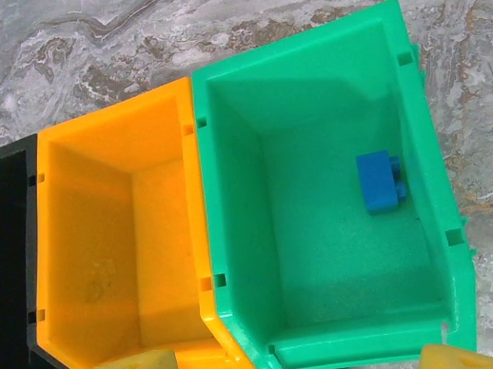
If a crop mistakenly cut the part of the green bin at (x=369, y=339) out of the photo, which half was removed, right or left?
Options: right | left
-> right
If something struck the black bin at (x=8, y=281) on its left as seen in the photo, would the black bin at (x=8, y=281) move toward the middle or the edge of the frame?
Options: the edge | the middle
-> the middle
